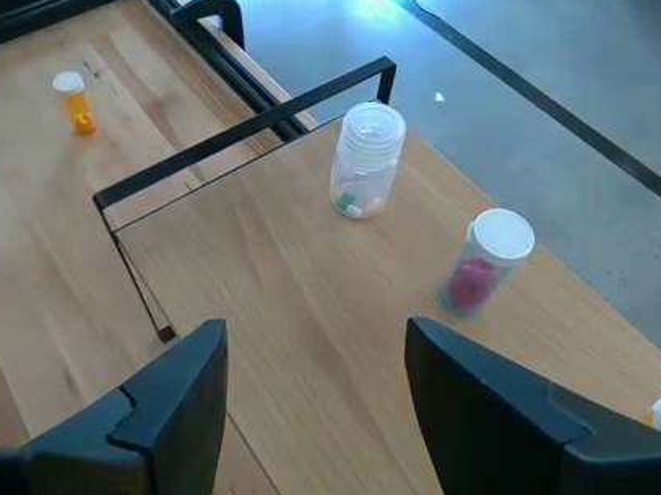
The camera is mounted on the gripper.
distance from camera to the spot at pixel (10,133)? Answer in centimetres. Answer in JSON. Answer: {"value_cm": 50.7}
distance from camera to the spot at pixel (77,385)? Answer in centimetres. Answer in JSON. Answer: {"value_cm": 38.2}
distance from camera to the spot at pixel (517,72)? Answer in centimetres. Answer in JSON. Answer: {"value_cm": 196.5}
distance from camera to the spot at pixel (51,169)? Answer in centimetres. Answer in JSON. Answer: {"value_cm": 48.7}
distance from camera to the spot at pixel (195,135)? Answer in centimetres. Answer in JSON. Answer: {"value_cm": 52.8}
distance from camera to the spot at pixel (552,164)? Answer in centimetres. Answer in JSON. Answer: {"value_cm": 173.6}
